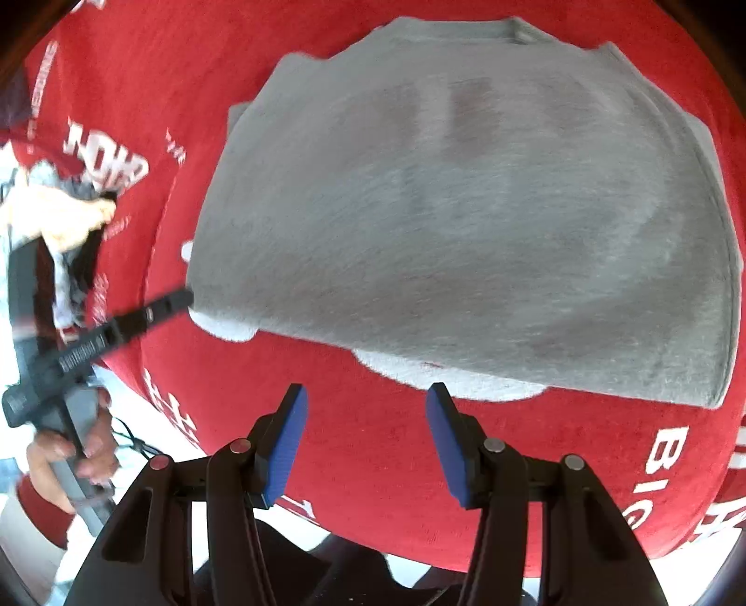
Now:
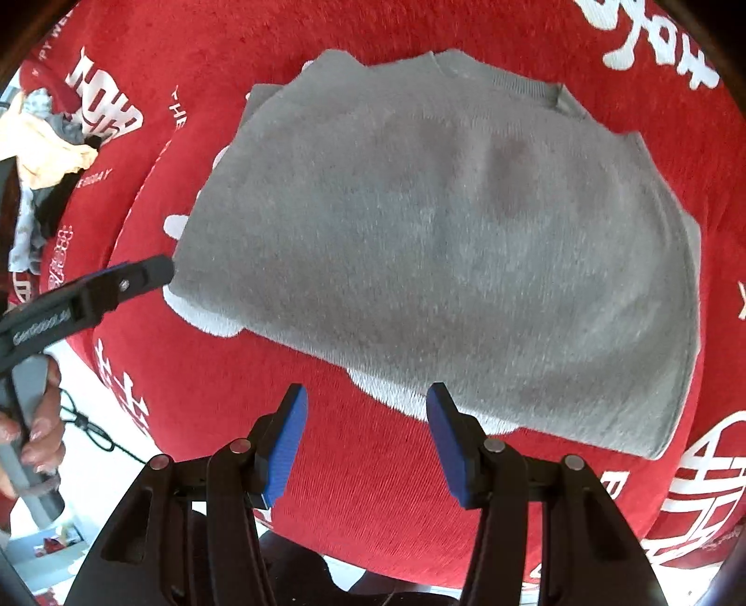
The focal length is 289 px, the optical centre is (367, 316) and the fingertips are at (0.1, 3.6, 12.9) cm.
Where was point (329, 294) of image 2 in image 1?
[319, 280]
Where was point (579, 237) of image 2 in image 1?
[566, 159]
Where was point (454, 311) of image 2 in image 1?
[441, 268]
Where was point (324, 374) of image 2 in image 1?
[332, 359]
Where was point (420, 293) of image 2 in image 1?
[404, 257]
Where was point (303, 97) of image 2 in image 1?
[270, 106]
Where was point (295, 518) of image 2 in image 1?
[330, 512]
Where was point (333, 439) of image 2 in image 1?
[350, 425]
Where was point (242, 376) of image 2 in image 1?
[263, 375]
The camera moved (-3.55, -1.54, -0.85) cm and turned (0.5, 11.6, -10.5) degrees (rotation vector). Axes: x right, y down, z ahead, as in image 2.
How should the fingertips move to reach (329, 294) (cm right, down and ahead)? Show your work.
In image 1: (319, 280)
Lens distortion: small
With the camera's turn undone = (319, 280) rotated by (-0.5, -11.6, 10.5) degrees = (264, 267)
Shift in x = 264 − 329 = -65 px
Pixels from centre = 264 − 367 = -103 px
Depth = (focal length × move right − pixels from centre × move ahead) ÷ shift = (289 × (-3.55) − (-103) × (-0.85)) ÷ (-65) = (-1025.95 − 87.55) ÷ (-65) = -1113.5 ÷ (-65) = 17.1 cm
Right of the camera = (x − centre x) × depth ÷ focal length = (329 − 367) × 17.1 ÷ 289 = -2.2 cm
Down from the camera = (y − centre y) × depth ÷ focal length = (294 − 316) × 17.1 ÷ 289 = -1.3 cm
From the fingertips = (right, down, depth) − fingertips = (-2.2, -1.3, 17.1) − (0.1, 3.6, 12.9) = (-2.3, -4.9, 4.2) cm
Between the fingers? no
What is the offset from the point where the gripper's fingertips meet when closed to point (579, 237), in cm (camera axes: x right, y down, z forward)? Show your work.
In image 1: (566, 159)
Lens distortion: significant, but it mostly cancels in the depth
With the camera's turn undone = (566, 159) rotated by (-0.5, -11.6, 10.5) degrees = (510, 209)
Shift in x = 510 − 579 = -69 px
Pixels from centre = 510 − 367 = 143 px
Depth = (focal length × move right − pixels from centre × move ahead) ÷ shift = (289 × (-3.55) − 143 × (-0.85)) ÷ (-69) = (-1025.95 − (-121.55)) ÷ (-69) = -904.4 ÷ (-69) = 13.1 cm
Right of the camera ≈ 12.5 cm
Down from the camera ≈ -4.7 cm
From the fingertips = (right, down, depth) − fingertips = (12.5, -4.7, 13.1) − (0.1, 3.6, 12.9) = (12.4, -8.3, 0.2) cm
Between the fingers? no
